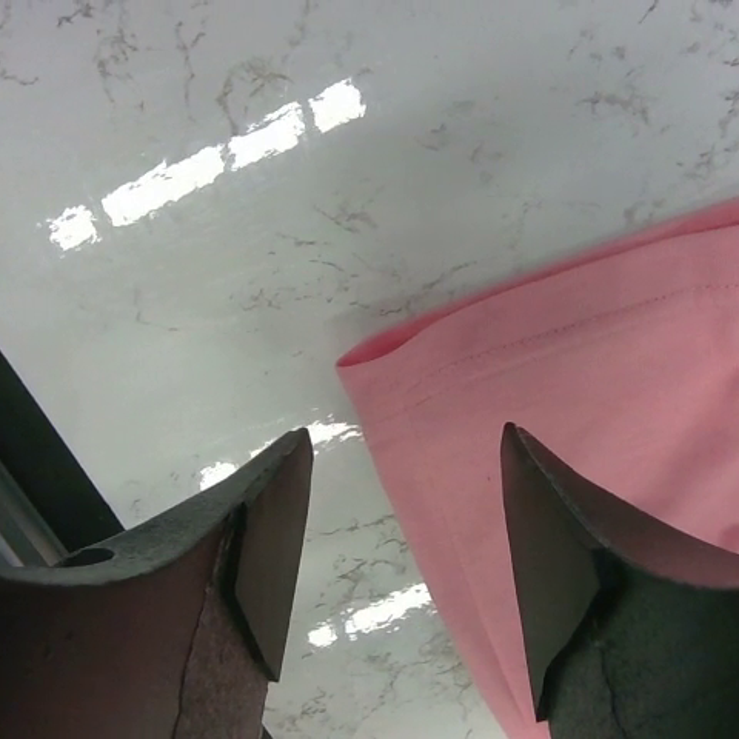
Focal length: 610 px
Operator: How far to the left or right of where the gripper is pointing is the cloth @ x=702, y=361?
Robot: Right 3.5 inches.
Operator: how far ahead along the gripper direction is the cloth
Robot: 1.4 inches.
